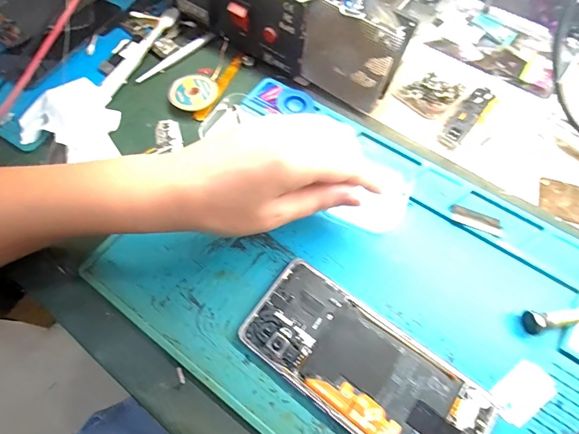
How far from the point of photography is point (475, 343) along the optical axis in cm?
26.0

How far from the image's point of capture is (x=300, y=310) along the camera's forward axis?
0.832 feet

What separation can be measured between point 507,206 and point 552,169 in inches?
2.58

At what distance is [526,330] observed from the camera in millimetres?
262

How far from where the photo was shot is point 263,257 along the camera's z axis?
276 mm

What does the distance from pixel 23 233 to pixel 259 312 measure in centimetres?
16.6

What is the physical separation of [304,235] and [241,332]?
8.8 centimetres

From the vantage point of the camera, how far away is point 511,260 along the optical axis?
0.288 metres

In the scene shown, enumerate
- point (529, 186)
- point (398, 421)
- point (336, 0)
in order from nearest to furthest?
point (398, 421) < point (336, 0) < point (529, 186)

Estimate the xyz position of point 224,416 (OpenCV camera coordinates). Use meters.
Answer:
(-0.044, 0.132, 0.233)

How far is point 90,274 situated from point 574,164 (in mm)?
416

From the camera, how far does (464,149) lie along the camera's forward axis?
0.336 meters

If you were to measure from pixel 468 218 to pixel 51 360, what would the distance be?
3.584ft

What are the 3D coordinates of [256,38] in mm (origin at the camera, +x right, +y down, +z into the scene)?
(-32, -167, 333)

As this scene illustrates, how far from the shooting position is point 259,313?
25.1 centimetres

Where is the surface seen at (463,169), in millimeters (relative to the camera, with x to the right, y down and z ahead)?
(149, -41, 327)

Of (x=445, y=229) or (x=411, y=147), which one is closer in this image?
(x=445, y=229)

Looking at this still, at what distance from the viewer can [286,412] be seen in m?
0.231

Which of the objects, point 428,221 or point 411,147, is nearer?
point 428,221

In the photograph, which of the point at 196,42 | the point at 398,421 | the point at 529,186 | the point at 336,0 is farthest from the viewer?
the point at 196,42

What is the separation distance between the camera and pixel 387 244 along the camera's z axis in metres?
0.282

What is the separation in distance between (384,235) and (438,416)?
0.123 meters

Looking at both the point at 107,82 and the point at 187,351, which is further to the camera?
the point at 107,82
